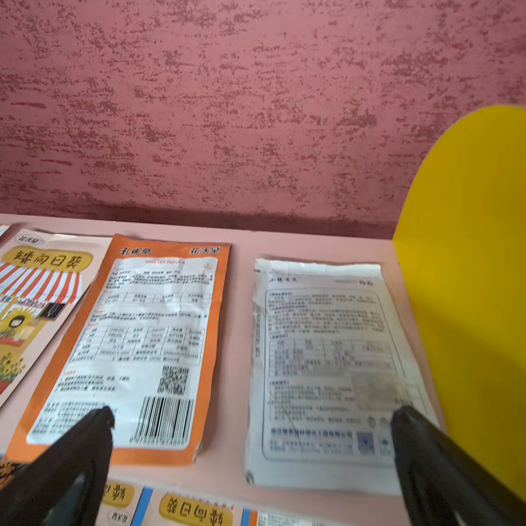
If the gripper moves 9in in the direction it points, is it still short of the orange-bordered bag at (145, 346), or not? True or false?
false

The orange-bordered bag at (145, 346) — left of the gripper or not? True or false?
true

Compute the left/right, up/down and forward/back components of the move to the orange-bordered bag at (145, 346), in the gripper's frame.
7.0cm left, 5.2cm down, 9.0cm forward

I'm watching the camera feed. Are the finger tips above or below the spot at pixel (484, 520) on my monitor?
above

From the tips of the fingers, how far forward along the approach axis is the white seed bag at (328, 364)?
7.8cm

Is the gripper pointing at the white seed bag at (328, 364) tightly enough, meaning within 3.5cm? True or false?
false

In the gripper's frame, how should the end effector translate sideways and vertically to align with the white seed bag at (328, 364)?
5.1cm right, 5.3cm down

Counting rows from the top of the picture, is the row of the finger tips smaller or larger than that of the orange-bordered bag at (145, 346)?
larger

